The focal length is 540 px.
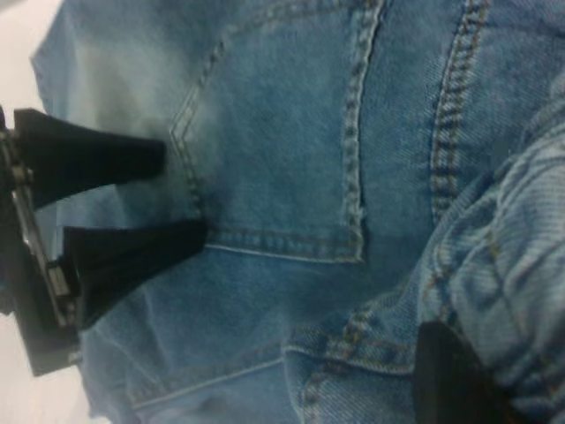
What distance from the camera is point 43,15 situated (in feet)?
1.677

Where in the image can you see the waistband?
(522, 265)

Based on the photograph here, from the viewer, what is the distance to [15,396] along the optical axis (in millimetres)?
537
